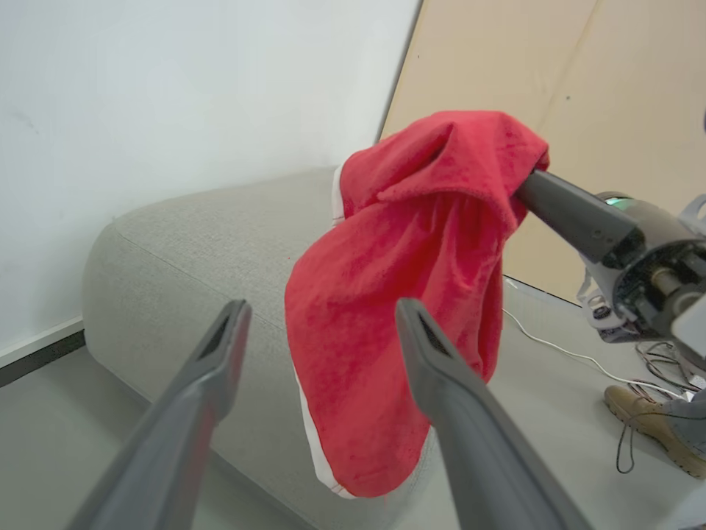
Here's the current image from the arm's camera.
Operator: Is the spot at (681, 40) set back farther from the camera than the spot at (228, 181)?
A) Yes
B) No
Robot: A
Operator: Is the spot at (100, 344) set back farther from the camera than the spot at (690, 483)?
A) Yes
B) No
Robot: B
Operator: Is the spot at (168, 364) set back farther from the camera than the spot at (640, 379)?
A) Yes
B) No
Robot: B
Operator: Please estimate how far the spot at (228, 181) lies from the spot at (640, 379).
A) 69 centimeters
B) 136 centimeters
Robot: B
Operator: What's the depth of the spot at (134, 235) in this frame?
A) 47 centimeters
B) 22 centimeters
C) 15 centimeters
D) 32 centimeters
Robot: A
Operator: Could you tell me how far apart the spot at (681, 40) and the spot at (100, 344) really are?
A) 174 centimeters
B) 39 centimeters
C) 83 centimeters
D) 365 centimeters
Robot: A
